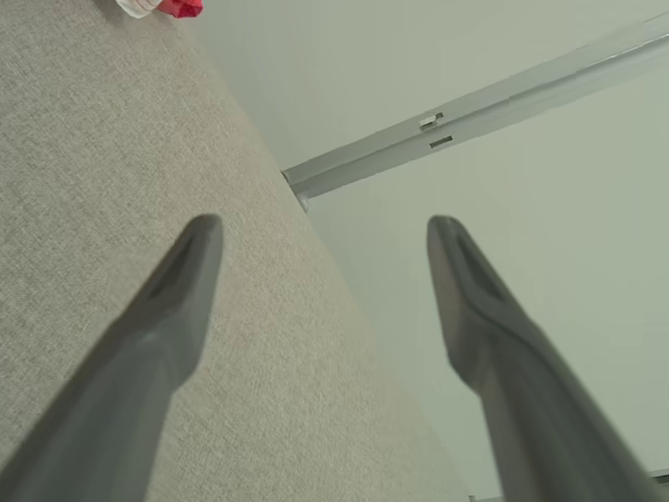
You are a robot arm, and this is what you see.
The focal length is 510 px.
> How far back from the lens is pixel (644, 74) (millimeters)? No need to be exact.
Around 699mm.
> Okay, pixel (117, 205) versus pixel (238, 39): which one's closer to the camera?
That's pixel (117, 205).
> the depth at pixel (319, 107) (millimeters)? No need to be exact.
Pixel (319, 107) sits about 757mm away.
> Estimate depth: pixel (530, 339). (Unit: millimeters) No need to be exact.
Pixel (530, 339) sits about 78mm away.
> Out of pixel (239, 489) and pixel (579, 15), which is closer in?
Pixel (239, 489) is closer.
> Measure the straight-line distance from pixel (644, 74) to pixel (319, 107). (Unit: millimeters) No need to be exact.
Roughly 453mm.
